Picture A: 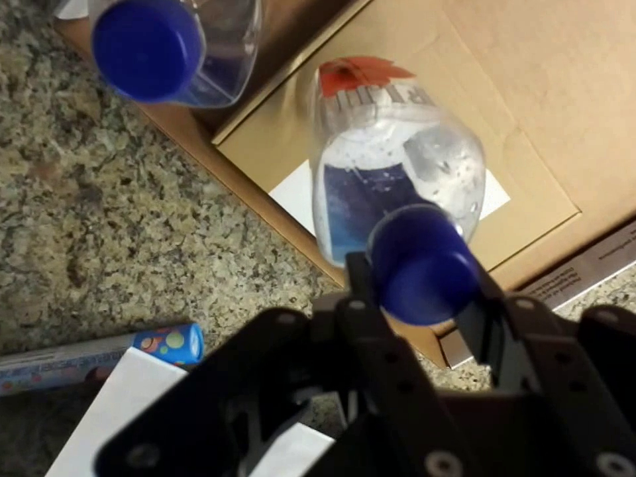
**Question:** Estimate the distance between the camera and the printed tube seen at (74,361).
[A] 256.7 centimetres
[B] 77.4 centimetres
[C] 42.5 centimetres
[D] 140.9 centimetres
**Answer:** [C] 42.5 centimetres

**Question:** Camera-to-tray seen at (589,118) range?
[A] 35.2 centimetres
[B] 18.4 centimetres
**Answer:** [A] 35.2 centimetres

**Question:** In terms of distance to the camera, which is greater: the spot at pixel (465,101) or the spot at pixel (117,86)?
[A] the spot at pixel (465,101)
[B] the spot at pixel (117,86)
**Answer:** [A] the spot at pixel (465,101)

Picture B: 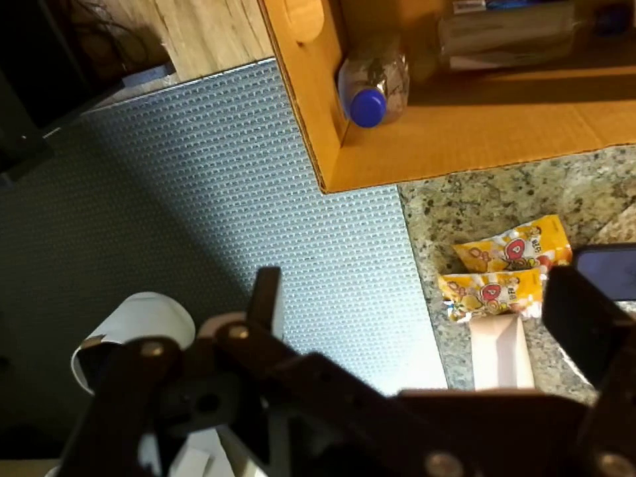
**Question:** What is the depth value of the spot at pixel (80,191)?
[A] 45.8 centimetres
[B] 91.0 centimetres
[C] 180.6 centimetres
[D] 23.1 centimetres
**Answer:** [C] 180.6 centimetres

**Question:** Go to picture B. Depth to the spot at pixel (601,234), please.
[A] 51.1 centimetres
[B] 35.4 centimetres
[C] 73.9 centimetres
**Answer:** [A] 51.1 centimetres

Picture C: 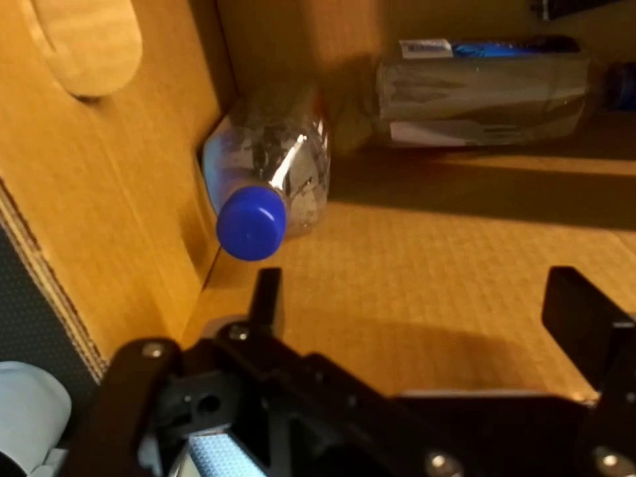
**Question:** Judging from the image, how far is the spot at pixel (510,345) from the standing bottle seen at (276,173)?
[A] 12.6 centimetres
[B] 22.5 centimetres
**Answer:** [A] 12.6 centimetres

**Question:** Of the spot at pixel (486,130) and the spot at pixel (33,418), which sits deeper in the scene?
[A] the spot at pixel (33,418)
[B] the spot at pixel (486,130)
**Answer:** [A] the spot at pixel (33,418)

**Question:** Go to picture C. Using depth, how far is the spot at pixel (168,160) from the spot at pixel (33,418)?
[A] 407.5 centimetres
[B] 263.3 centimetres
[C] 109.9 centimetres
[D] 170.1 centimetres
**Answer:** [D] 170.1 centimetres

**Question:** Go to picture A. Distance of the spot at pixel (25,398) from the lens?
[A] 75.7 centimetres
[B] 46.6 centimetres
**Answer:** [B] 46.6 centimetres

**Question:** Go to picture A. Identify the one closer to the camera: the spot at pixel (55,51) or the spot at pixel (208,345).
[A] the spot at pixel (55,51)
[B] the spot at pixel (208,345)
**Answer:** [A] the spot at pixel (55,51)

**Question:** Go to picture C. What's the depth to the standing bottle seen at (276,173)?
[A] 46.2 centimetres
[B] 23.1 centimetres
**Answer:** [B] 23.1 centimetres

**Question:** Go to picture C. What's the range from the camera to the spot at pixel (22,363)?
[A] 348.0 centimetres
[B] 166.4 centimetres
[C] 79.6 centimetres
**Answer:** [B] 166.4 centimetres

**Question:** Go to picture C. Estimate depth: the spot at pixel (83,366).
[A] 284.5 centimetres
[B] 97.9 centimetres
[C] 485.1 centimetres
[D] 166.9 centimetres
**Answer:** [D] 166.9 centimetres

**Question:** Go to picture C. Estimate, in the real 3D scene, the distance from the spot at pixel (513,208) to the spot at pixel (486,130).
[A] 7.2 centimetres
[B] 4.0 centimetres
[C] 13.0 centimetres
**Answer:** [A] 7.2 centimetres

